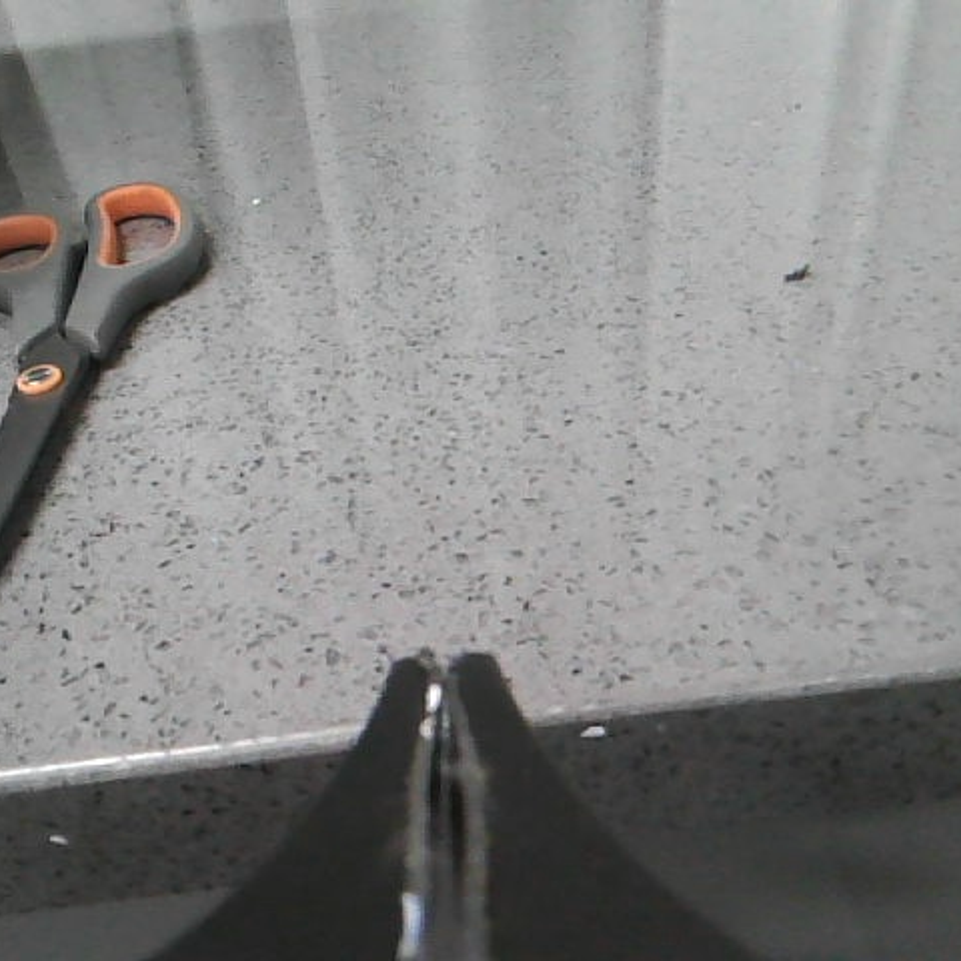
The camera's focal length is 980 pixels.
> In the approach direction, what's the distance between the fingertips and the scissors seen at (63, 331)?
16.5cm
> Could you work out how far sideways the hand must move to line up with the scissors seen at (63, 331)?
Left 10.1cm
